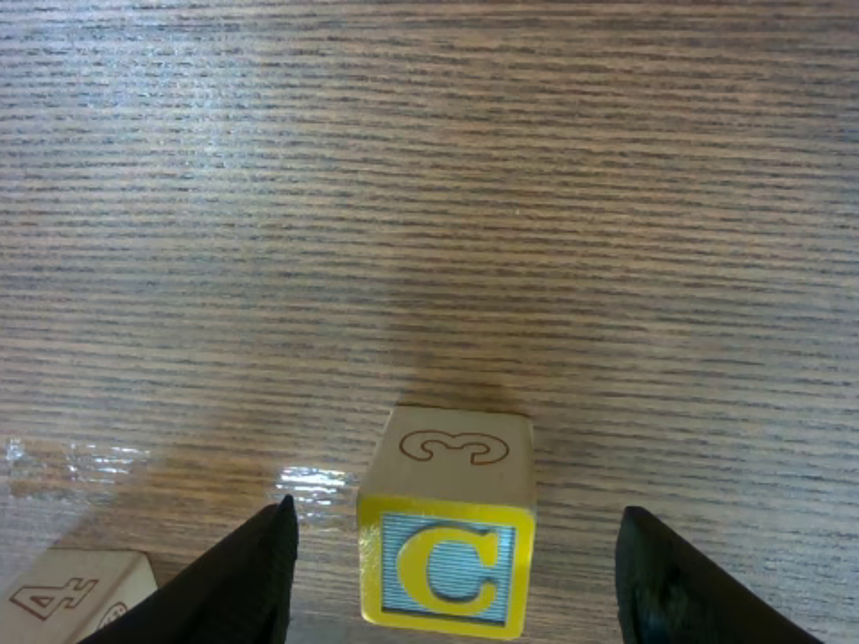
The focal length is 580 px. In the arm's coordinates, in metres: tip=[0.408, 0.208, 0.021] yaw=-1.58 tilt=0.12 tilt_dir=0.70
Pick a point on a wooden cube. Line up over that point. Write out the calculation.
Wooden cube: pixel (448, 492)
Spot straight below the gripper: (455, 533)
Offset right in the image: about -0.001 m
Offset up in the image: about 0.007 m
Image right, in the arm's axes = (cos(yaw), sin(yaw)) = (cos(-1.58), sin(-1.58)) = (-0.009, -1.000)
Image up, in the arm's axes = (-sin(yaw), cos(yaw)) = (1.000, -0.009)
Move = offset right * image right + offset up * image up = -0.001 * (-0.009, -1.000) + 0.007 * (1.000, -0.009) = (0.007, 0.001) m
Goal = tip + move = (0.408, 0.208) + (0.007, 0.001) = (0.415, 0.209) m
Distance to move = sqrt(0.007^2 + 0.001^2) = 0.007 m
Lined up already (within 0.02 m)? 0.007 < 0.02, so yes
